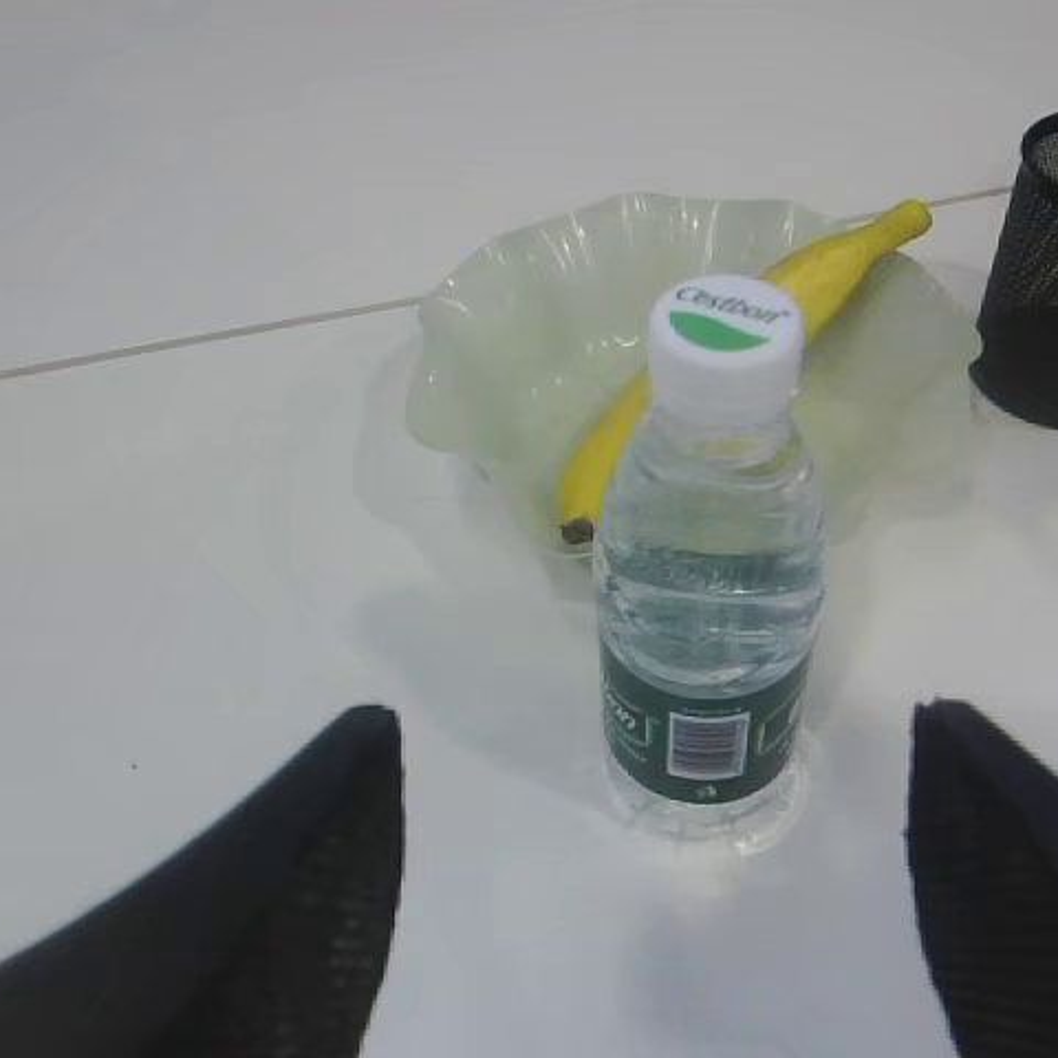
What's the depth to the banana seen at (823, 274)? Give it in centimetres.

43.8 centimetres.

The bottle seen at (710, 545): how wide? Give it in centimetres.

5.5 centimetres.

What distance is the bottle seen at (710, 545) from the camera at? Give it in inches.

9.6 inches.

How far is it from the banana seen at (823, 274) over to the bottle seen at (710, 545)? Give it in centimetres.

22.6 centimetres.

